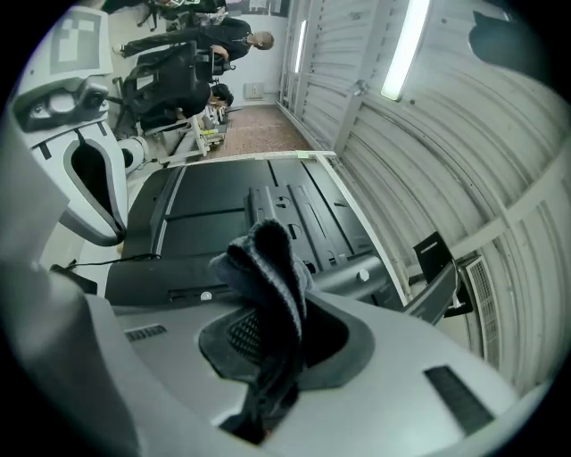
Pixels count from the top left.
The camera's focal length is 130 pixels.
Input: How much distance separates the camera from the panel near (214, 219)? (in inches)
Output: 11.9 inches
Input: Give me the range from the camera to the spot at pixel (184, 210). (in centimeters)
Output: 30.2 centimeters
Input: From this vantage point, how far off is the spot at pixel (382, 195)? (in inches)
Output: 59.1 inches
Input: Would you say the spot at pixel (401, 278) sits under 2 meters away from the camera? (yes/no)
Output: yes
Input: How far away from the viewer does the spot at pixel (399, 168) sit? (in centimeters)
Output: 119.7 centimeters
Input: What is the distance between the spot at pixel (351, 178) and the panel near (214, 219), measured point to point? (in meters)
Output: 2.029 meters
